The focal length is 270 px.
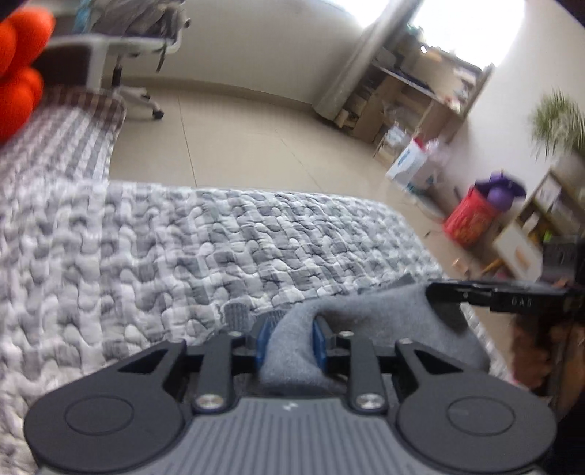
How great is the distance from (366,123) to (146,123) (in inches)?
71.73

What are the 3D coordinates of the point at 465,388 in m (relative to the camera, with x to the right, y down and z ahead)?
(0.048, 0.036, 0.057)

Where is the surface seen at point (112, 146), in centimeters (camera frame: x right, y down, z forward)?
(-36.0, -22.6, 43.6)

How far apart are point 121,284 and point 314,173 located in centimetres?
136.9

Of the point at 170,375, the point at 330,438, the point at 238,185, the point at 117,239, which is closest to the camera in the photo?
the point at 330,438

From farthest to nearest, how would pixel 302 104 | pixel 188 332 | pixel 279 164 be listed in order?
1. pixel 302 104
2. pixel 279 164
3. pixel 188 332

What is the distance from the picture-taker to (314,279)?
26.5 centimetres

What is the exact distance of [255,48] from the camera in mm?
1661

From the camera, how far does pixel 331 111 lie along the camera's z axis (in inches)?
83.36

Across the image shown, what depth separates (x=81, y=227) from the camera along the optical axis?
18.8 cm

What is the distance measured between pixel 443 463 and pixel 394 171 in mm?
2015

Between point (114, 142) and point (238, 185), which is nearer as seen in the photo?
point (114, 142)

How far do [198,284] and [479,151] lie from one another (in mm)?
2047

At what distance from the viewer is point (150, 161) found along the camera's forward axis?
97.4 cm

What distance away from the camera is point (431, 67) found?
174.7cm

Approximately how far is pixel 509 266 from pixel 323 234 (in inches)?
58.38

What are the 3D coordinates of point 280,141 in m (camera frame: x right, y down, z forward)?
(-0.056, -0.702, 1.559)

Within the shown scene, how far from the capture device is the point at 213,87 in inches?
70.67

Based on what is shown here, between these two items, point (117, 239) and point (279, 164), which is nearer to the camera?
point (117, 239)

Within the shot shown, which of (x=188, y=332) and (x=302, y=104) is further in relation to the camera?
(x=302, y=104)

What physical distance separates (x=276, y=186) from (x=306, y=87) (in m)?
1.499

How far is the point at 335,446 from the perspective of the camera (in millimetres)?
45

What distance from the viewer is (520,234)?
110.7 cm
